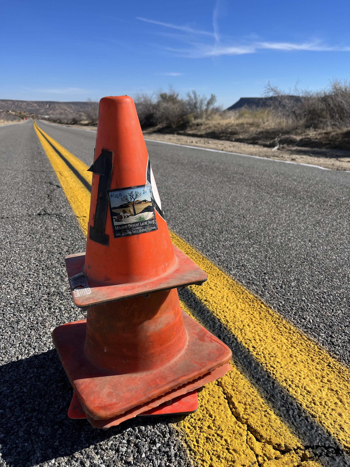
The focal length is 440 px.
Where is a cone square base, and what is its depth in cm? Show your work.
Location: (136, 384)
Opposite edges: (69, 377), (228, 366)
Span in the image = √((228 - 69)² + (377 - 366)²) = 159 px
True span ≈ 32.0 cm
Distance from the camera = focal length × true span / span in the image = 440 × 32.0 / 159 = 88.6 cm
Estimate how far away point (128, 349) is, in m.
0.893
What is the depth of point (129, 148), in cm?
90.7
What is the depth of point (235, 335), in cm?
101.6
